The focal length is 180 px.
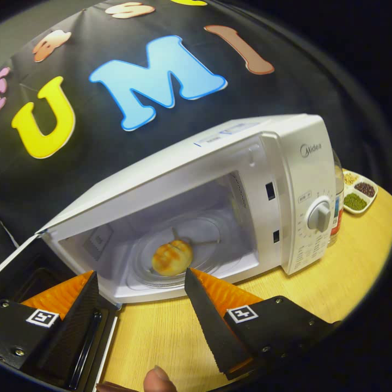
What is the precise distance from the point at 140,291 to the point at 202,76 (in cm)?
61.6

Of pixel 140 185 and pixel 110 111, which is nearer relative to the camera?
pixel 140 185

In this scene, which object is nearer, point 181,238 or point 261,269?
point 261,269

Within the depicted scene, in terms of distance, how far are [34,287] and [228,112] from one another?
1.969 ft

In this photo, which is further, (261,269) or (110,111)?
(110,111)

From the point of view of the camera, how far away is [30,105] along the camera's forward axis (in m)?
0.354

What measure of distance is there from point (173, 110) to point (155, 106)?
2.11 inches

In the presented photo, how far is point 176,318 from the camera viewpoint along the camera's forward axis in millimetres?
238

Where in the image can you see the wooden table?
(332, 288)

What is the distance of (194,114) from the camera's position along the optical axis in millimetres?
449

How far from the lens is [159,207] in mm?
454

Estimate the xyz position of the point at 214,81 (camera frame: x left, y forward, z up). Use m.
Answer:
(-0.086, 0.413, 0.374)

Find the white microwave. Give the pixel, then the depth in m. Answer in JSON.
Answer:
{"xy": [278, 180], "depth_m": 0.185}

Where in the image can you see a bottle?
(337,201)

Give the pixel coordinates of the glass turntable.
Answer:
(190, 239)

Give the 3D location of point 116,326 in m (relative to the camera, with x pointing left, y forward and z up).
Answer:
(0.126, 0.231, -0.292)

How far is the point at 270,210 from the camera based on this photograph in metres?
0.210

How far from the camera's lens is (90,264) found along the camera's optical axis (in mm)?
232

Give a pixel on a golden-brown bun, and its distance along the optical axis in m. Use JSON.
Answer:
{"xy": [171, 257], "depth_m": 0.289}

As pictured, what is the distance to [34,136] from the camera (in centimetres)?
40.1

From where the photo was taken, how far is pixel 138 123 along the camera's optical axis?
44.3 cm

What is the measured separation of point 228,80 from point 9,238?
121.4 centimetres
